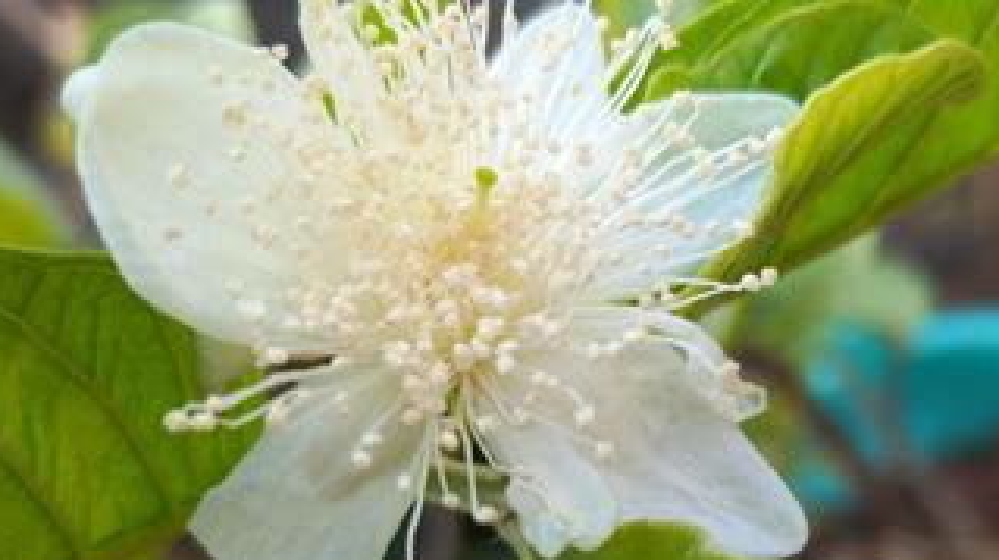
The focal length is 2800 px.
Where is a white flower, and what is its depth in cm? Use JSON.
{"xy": [436, 273], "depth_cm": 14.7}
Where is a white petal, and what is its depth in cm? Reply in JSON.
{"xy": [649, 452], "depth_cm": 14.0}
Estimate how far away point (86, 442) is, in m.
0.135
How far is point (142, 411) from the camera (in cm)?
13.6
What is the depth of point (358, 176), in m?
0.144
